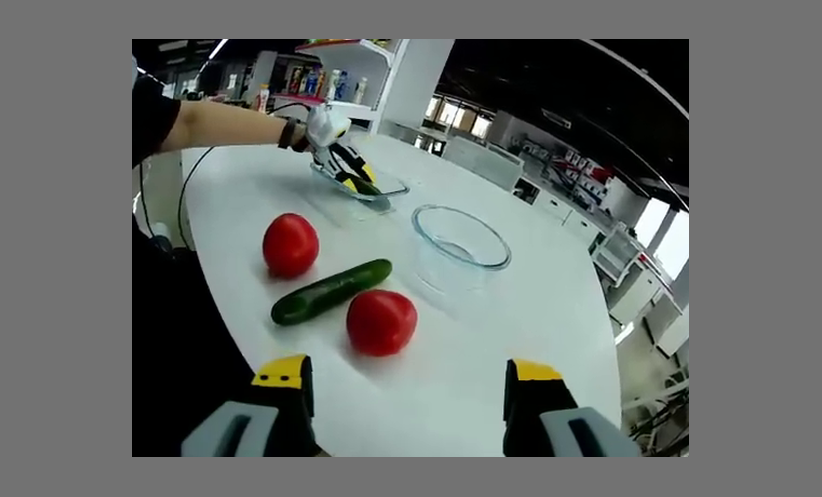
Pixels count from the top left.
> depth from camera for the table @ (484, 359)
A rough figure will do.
Close to 24 cm.
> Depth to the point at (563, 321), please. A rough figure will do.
Its depth is about 34 cm.
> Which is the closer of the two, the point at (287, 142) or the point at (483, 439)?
the point at (483, 439)
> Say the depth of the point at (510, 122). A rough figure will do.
Looks like 558 cm.
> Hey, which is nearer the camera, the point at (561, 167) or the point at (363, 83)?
The point at (363, 83).
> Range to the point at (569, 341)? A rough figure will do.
It's 30 cm away.
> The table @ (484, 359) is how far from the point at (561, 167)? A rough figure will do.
I'd say 722 cm.
